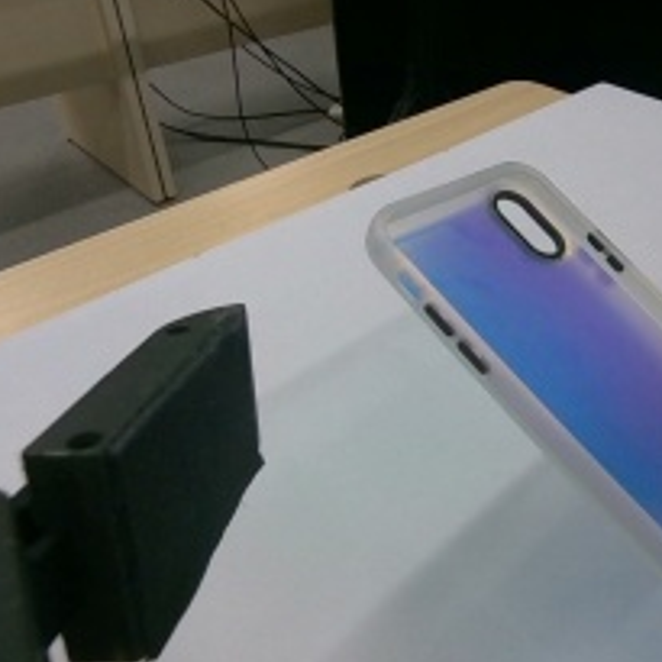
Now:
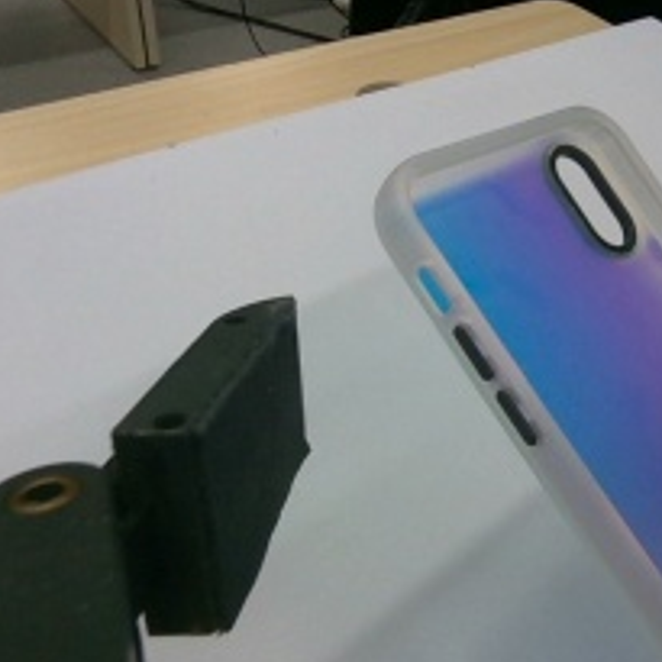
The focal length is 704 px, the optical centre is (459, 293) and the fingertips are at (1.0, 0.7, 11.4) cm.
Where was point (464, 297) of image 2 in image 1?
[428, 285]
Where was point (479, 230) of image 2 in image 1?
[442, 250]
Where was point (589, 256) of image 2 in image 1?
[529, 262]
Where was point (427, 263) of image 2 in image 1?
[403, 269]
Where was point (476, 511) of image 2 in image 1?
[481, 493]
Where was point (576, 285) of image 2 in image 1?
[522, 281]
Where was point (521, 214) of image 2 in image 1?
[474, 239]
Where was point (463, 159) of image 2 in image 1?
[426, 206]
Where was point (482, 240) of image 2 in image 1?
[445, 256]
